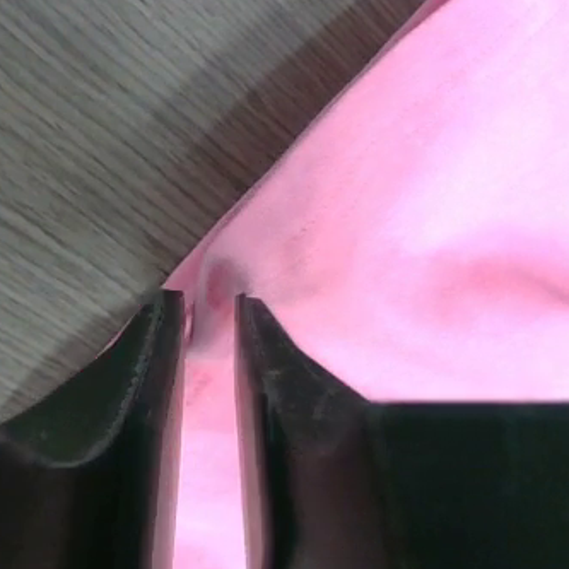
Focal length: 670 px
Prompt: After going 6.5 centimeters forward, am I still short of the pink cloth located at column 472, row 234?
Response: no

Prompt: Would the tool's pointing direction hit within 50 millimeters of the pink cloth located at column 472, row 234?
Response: no

